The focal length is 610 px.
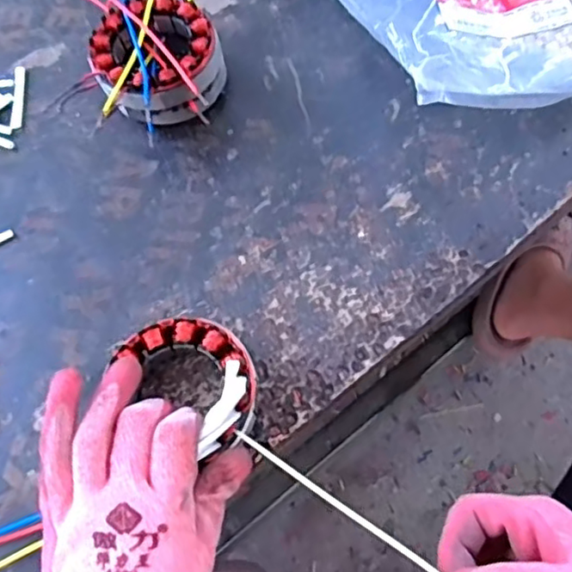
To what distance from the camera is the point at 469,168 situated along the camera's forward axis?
42.6cm

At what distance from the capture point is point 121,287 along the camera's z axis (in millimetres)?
420

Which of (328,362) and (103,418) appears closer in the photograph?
(103,418)

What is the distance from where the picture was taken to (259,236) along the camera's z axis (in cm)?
42.2

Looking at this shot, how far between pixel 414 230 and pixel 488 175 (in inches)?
2.84

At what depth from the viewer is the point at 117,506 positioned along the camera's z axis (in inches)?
12.42

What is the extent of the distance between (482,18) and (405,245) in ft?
0.630

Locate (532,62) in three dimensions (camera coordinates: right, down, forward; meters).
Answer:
(0.184, -0.167, 0.421)

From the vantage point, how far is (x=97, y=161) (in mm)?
458

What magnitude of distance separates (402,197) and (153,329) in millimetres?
188

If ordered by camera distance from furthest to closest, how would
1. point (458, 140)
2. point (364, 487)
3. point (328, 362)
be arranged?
point (364, 487) > point (458, 140) > point (328, 362)

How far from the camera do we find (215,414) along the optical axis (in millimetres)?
346

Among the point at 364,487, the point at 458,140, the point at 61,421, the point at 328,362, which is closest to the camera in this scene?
the point at 61,421

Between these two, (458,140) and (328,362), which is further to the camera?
(458,140)

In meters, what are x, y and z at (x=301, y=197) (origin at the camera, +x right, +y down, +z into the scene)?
(0.013, -0.065, 0.430)

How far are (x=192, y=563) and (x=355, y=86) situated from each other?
1.113 feet

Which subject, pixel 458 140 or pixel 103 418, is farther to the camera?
pixel 458 140

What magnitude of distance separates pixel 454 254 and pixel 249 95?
7.99 inches

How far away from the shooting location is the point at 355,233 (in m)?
0.416

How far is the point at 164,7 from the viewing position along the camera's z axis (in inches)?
16.81

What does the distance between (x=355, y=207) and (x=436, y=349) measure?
41.4 cm

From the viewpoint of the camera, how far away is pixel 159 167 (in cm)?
45.0

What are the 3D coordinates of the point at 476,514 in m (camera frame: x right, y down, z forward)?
(0.098, 0.114, 0.318)
